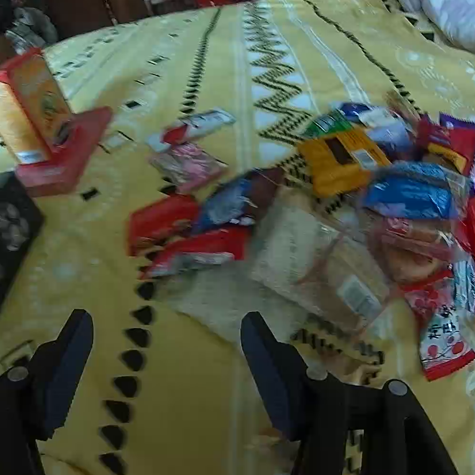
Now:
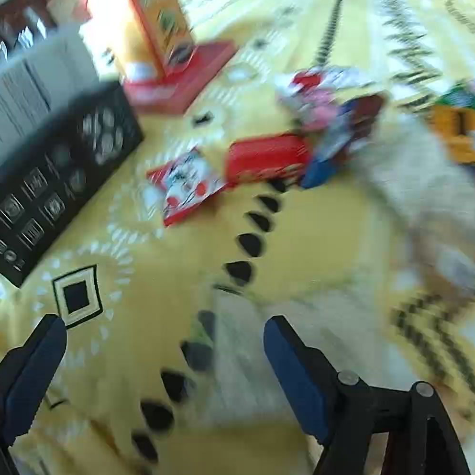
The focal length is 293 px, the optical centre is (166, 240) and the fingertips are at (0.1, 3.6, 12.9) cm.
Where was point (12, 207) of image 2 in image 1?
out of view
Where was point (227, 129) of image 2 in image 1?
[114, 199]
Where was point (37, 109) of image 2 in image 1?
out of view
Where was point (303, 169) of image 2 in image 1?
[191, 223]
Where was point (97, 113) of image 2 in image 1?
[3, 211]
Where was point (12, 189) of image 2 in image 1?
out of view
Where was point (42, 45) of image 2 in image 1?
out of view
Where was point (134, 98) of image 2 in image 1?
[29, 180]
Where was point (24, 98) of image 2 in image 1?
out of view
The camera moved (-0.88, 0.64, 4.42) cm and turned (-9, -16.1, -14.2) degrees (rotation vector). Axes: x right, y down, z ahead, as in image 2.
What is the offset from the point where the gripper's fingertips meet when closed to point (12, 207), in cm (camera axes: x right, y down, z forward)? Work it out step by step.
In image 1: out of view, so can't triangulate
Estimated depth ≈ 19.2 cm
Right of the camera ≈ -11.3 cm
Down from the camera ≈ -2.5 cm
From the fingertips = (right, down, depth) - fingertips = (-11.3, -2.5, 19.2) - (0.1, 3.6, 12.9) = (-11.4, -6.1, 6.3) cm
Would closing now pinch that exact spot? no
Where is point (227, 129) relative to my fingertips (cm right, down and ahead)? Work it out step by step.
In image 1: (114, 199)
Lens distortion: too large to triangulate
Estimated depth ≈ 22.9 cm
Right of the camera ≈ 5.1 cm
Down from the camera ≈ -9.3 cm
From the fingertips = (right, down, depth) - fingertips = (5.1, -9.3, 22.9) - (0.1, 3.6, 12.9) = (5.0, -12.9, 10.0) cm
Would closing now pinch that exact spot? no
